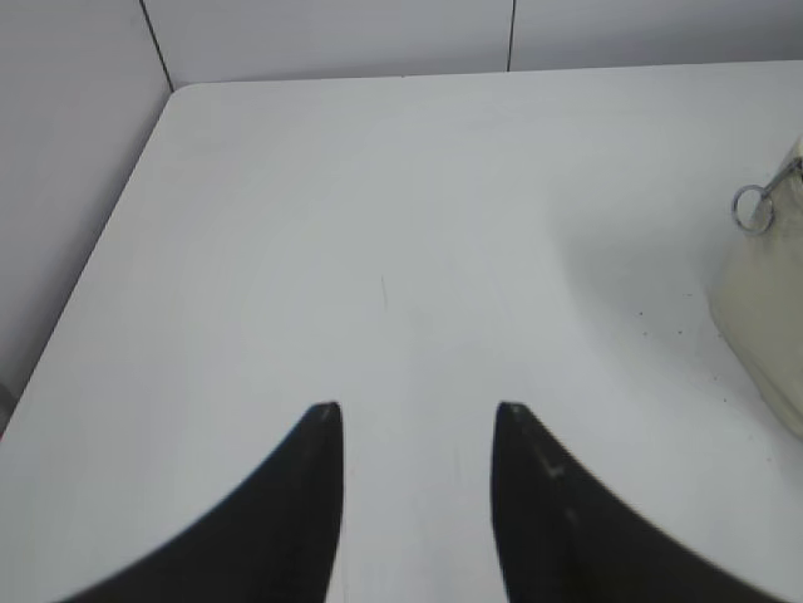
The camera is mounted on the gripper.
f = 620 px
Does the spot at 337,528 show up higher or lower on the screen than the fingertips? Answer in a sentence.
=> The spot at 337,528 is lower in the 2D image.
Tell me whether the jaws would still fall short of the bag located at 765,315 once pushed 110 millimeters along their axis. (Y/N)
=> Y.
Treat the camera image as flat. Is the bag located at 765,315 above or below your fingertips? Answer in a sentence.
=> In the camera image, the bag located at 765,315 is above the fingertips.
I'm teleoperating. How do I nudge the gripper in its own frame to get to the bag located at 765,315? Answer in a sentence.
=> Move 222 millimeters right, 83 millimeters down and 256 millimeters forward.
